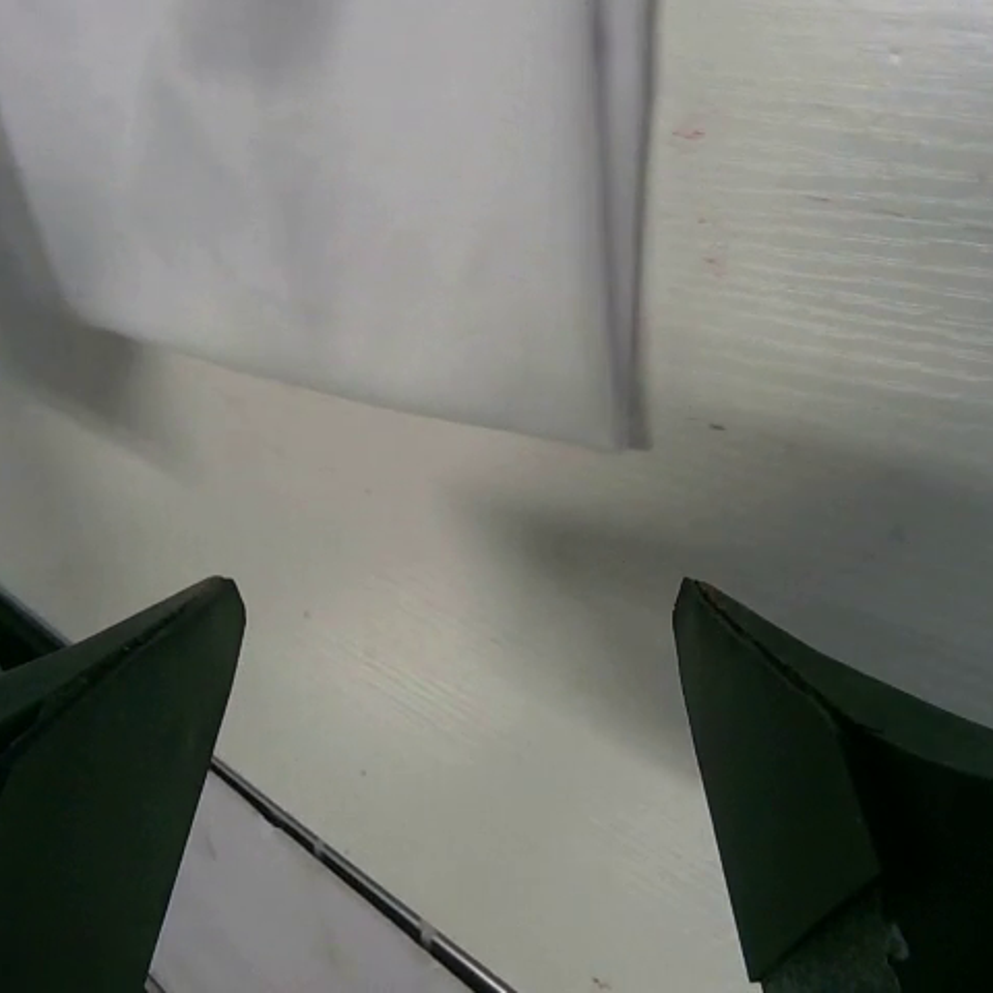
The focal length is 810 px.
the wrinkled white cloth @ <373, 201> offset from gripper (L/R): Left 0.8 inches
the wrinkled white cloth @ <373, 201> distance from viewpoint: 7.3 inches
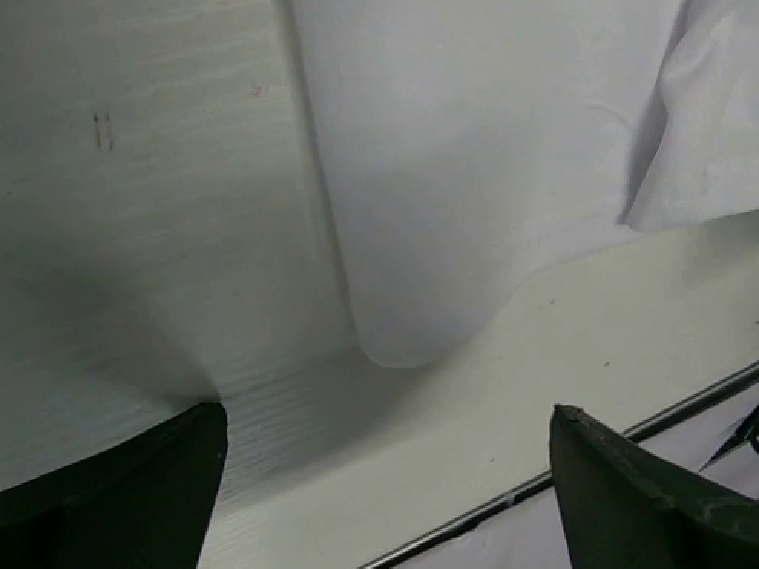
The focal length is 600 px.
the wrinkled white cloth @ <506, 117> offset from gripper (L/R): Right 1.1 inches
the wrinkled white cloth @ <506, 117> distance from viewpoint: 5.4 inches
